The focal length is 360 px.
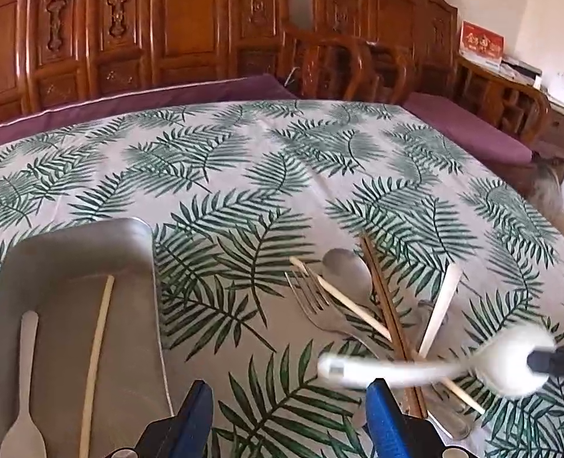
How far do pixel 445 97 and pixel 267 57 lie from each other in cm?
83.0

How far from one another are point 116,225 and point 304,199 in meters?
0.21

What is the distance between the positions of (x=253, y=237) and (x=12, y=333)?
0.22 metres

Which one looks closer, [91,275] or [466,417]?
[466,417]

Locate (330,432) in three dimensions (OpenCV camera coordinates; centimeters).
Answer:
(2.9, 12.2, 19.3)

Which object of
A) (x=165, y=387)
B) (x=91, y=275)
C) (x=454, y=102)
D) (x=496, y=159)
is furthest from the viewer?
(x=454, y=102)

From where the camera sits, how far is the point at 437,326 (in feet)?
0.80

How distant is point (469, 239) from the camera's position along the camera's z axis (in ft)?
1.24

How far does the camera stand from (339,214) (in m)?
0.38

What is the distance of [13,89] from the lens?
94.3 centimetres

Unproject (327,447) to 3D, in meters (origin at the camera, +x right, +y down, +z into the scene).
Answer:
(0.027, 0.128, 0.185)

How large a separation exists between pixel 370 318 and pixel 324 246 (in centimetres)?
9.6

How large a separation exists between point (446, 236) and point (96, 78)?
1186 millimetres

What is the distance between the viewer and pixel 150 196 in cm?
38.1

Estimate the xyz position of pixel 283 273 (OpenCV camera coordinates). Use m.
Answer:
(0.001, 0.037, 0.302)

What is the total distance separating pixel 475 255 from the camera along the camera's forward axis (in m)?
0.35

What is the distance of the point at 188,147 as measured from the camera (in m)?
0.48

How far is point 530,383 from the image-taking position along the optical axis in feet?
0.65

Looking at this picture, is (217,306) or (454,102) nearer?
(217,306)

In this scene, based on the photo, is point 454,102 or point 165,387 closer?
point 165,387

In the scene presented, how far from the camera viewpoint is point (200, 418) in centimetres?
9.7

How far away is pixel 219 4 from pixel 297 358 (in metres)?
1.26

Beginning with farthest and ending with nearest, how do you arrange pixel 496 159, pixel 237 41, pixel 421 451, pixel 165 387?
pixel 237 41
pixel 496 159
pixel 165 387
pixel 421 451
